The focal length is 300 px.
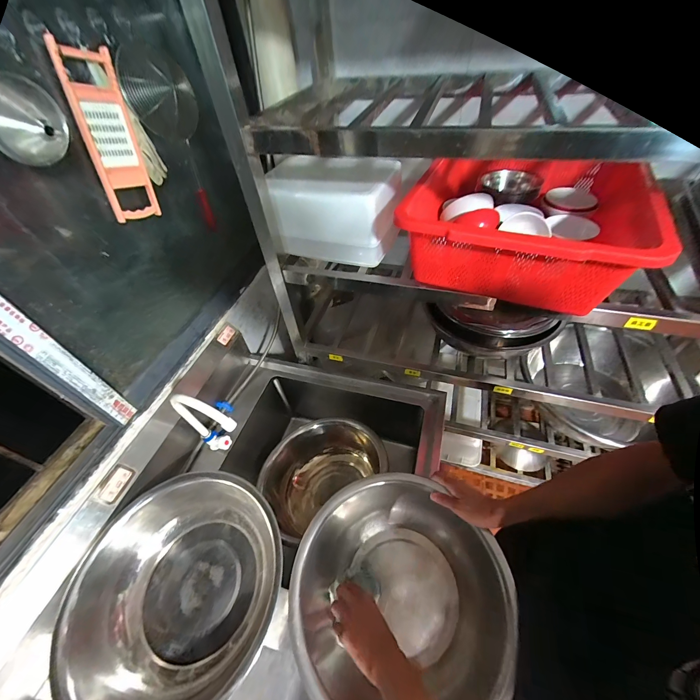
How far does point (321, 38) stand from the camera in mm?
813

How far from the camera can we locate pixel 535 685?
1.307ft

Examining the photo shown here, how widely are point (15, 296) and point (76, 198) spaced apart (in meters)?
0.219

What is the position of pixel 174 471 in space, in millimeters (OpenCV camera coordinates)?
(-472, 327, 814)

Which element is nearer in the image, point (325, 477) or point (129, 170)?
point (129, 170)

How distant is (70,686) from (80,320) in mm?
596

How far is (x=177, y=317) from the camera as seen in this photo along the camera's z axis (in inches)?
32.16

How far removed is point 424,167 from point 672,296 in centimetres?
99.6

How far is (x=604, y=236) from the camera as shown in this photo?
0.658 meters

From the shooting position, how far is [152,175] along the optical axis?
67.1 cm

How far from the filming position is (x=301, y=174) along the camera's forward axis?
0.767 metres

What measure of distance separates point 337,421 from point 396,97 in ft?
3.198

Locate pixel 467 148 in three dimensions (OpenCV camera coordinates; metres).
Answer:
(0.178, -0.307, 0.460)

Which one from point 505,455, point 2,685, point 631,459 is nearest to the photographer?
point 631,459

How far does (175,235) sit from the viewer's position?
757mm

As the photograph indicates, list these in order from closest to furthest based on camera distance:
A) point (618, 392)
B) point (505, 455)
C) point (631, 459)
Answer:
point (631, 459)
point (618, 392)
point (505, 455)

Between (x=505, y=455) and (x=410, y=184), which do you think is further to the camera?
(x=505, y=455)

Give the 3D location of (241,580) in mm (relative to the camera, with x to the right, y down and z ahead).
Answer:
(-230, 489, 641)

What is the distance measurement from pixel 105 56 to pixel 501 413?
1.914m

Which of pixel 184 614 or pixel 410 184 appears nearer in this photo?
pixel 184 614

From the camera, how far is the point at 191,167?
75.5 cm

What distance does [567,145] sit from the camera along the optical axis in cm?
43.7

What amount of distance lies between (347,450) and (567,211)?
2.883 feet
